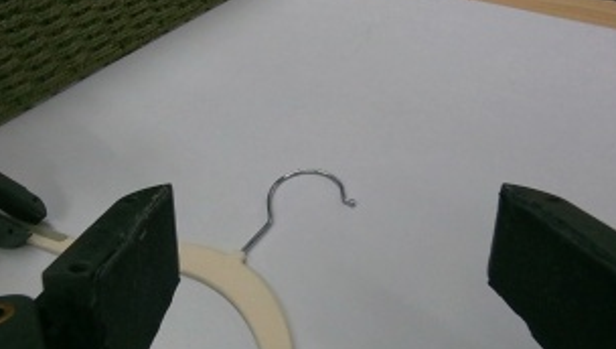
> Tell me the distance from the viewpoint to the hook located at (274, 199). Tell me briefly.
Roughly 26.9 cm from the viewpoint.
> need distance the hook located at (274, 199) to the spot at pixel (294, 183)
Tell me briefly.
It comes to 1.7 cm.
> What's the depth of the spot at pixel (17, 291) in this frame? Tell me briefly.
Estimated at 23.9 cm.
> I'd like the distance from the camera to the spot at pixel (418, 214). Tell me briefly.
The camera is 25.0 cm from the spot at pixel (418, 214).
